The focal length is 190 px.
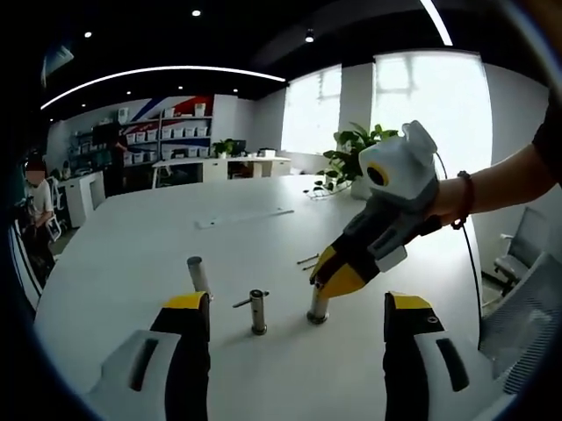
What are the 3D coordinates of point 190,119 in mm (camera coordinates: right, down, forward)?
(-2918, -2683, 4237)

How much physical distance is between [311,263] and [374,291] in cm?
12.4

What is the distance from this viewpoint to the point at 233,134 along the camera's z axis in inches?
203.14

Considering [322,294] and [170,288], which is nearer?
[322,294]

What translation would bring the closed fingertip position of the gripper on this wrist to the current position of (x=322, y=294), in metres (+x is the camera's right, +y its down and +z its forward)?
(0.028, 0.024, 0.061)

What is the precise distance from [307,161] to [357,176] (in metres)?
3.267

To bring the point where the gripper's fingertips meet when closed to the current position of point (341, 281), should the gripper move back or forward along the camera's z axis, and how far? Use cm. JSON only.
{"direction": "forward", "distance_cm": 5.3}

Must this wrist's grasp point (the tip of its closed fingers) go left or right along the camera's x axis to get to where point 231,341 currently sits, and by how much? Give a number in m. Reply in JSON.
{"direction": "left", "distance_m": 0.071}

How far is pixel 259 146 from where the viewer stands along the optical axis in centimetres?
541.2

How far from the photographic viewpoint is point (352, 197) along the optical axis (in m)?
0.840

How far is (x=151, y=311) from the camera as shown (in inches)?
6.58

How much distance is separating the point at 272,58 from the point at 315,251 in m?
4.743

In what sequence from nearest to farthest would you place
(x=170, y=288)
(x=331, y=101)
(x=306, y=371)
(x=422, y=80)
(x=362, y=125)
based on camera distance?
(x=306, y=371) → (x=170, y=288) → (x=422, y=80) → (x=362, y=125) → (x=331, y=101)

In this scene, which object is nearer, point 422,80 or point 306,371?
point 306,371

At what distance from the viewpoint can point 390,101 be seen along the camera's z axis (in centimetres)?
208.0

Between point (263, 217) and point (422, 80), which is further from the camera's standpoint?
point (422, 80)

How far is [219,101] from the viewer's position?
4.594 m

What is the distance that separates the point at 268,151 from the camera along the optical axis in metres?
4.060

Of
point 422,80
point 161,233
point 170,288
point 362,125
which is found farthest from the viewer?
point 362,125

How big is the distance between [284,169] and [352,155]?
2955 millimetres

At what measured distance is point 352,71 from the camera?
2.386 metres

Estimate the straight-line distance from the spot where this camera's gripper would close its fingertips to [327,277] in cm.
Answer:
7.8

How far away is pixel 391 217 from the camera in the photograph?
0.182 meters

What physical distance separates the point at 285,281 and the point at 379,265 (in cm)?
15.9

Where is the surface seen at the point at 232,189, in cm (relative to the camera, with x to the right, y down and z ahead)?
(-28.0, -11.5, 83.3)

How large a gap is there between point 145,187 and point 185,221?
16.181ft

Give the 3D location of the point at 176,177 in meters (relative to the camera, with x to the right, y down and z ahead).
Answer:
(-2.745, -0.850, 3.721)
